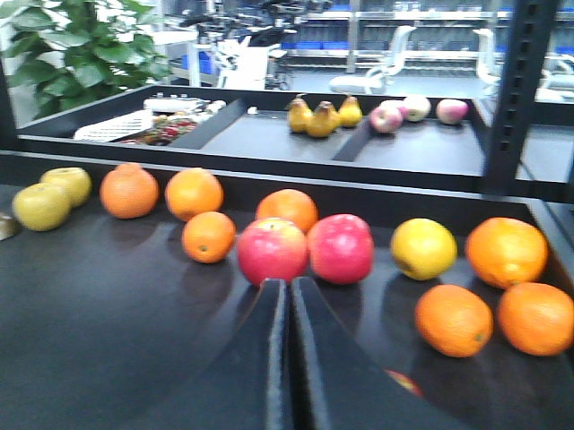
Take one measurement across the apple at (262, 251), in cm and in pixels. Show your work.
True span ≈ 9.0 cm
Opposite edges: (238, 255), (307, 246)
Span in the image = √((307 − 238)² + (255 − 246)²) = 70 px
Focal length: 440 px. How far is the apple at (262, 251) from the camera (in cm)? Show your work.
Distance from the camera = focal length × true span ÷ span in the image = 440 × 9.0 ÷ 70 = 56.6 cm
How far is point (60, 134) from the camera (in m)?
1.223
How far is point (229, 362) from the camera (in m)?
0.078
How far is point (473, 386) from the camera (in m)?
0.447
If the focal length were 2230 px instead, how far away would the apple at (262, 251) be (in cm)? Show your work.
Distance from the camera = focal length × true span ÷ span in the image = 2230 × 9.0 ÷ 70 = 286.7 cm
